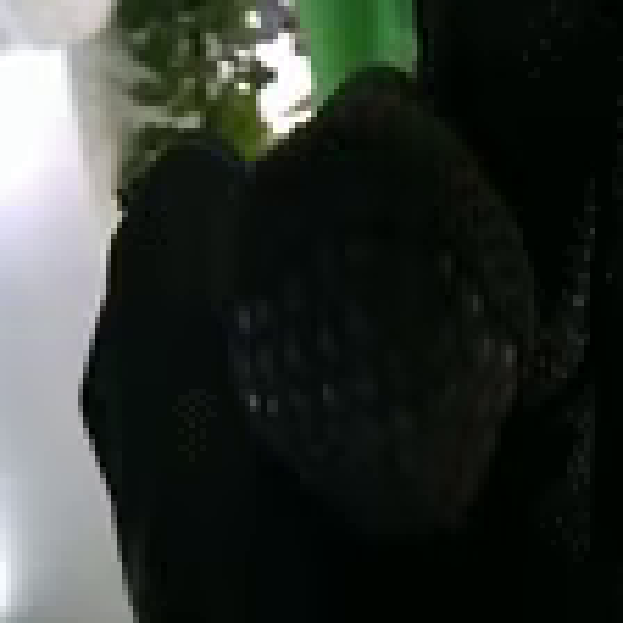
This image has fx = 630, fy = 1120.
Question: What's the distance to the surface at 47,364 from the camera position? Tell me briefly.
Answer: Estimated at 3.13 metres.

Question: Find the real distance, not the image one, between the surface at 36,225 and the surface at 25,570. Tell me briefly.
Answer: 0.99 metres or so.

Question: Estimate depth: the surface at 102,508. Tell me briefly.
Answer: Roughly 3.18 metres.

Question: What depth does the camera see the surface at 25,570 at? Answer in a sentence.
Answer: Its depth is about 3.39 metres.

